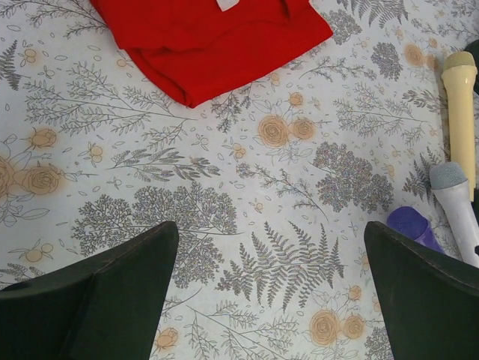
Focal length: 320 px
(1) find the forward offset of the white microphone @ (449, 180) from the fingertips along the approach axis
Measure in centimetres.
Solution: About 20.2 centimetres.
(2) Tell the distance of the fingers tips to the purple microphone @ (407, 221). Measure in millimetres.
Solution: The gap is 295 millimetres.
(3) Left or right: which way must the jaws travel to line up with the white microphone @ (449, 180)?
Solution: Right, I think.
